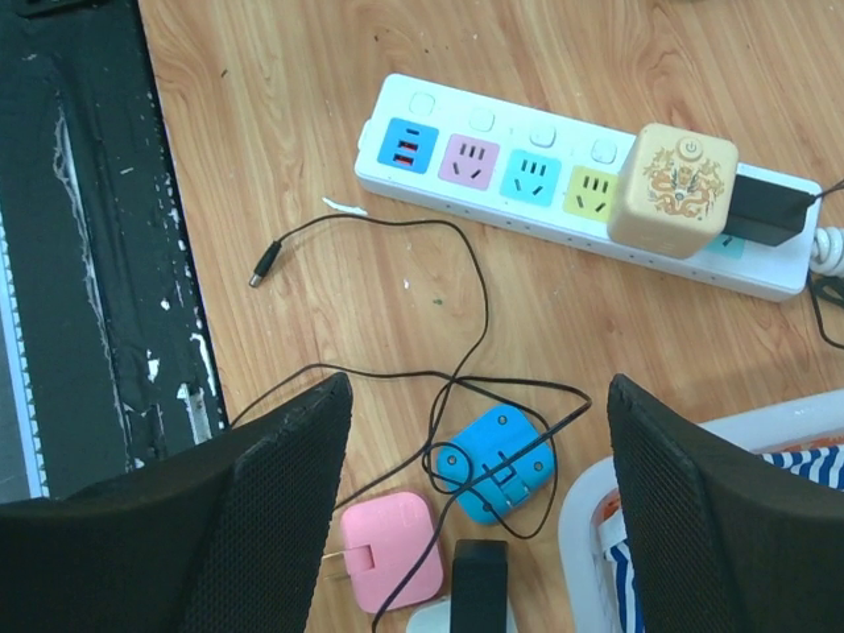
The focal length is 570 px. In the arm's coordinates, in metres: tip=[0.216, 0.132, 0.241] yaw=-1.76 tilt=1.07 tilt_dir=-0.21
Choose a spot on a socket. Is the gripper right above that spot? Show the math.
Socket: at (470, 152)
Going straight down, the gripper lands at: (481, 412)
Offset right in the image ≈ -0.010 m
Offset up in the image ≈ 0.167 m
Image right, in the arm's axes = (cos(yaw), sin(yaw)) = (cos(-1.76), sin(-1.76)) = (-0.188, -0.982)
Image up, in the arm's axes = (-sin(yaw), cos(yaw)) = (0.982, -0.188)
Move = offset right * image right + offset up * image up = -0.010 * (-0.188, -0.982) + 0.167 * (0.982, -0.188) = (0.166, -0.022) m
Goal = tip + move = (0.216, 0.132) + (0.166, -0.022) = (0.382, 0.110) m
Length of the move = sqrt(0.166^2 + (-0.022)^2) = 0.167 m
Lined up (within 0.02 m)? 0.167 >= 0.02, so no
